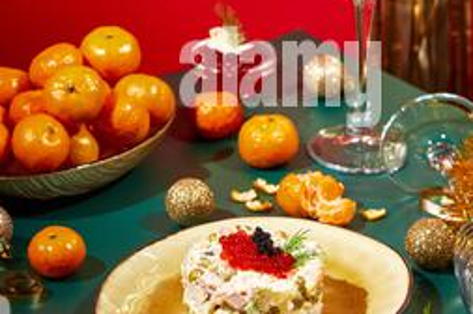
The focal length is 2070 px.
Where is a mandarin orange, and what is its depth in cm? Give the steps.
Location: (75, 94)
Opposite edges: (45, 101), (107, 86)
Size in the image = sqrt((107 - 45)**2 + (101 - 86)**2) = 64 px
True size ~ 4.5 cm
Distance from the camera = focal length * true size / size in the image = 2070 * 4.5 / 64 = 145.5 cm
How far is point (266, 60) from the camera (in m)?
1.735
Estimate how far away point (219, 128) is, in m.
1.581
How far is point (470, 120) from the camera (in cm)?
147.3
